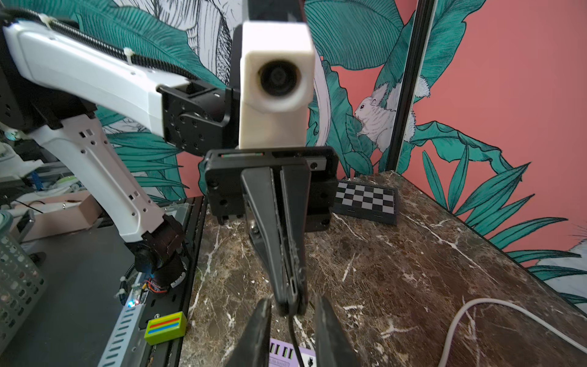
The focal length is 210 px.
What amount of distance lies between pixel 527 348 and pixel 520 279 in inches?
5.63

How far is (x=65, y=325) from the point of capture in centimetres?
39.8

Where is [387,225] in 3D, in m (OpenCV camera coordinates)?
(0.266, 0.095, 0.564)

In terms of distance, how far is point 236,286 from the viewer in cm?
44.5

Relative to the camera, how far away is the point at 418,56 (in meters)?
0.634

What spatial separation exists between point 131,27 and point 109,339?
2.021 feet

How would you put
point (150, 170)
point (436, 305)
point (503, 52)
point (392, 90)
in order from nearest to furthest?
point (436, 305) → point (503, 52) → point (150, 170) → point (392, 90)

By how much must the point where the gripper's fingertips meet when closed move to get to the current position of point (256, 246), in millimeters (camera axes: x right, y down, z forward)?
(-19, -21, 18)

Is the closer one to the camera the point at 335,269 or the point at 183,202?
the point at 335,269

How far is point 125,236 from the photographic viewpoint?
1.174 feet

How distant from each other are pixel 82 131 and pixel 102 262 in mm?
378

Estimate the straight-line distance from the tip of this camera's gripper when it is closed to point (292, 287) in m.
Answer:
0.007

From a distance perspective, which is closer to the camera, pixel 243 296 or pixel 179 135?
pixel 179 135

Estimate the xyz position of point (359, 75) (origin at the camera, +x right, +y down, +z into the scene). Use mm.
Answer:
(217, -331, 644)

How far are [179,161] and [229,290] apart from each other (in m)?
0.423

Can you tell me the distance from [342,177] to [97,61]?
2.429 ft

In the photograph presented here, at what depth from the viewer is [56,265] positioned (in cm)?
51.7

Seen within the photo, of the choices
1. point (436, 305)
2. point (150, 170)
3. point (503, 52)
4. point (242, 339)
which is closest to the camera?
point (242, 339)

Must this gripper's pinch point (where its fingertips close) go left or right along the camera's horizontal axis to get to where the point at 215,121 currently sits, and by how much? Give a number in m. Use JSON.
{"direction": "left", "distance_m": 0.072}

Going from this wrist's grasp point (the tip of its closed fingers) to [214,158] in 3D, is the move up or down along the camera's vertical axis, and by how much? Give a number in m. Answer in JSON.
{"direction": "up", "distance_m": 0.069}

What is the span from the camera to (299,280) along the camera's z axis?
9.9 centimetres

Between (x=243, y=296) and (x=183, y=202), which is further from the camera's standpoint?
(x=183, y=202)

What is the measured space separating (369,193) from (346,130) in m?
0.231

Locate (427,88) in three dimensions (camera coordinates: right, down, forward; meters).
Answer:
(0.423, -0.288, 0.635)

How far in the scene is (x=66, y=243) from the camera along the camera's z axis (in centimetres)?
57.6

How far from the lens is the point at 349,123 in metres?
0.715

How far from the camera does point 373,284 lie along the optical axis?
43.2 cm
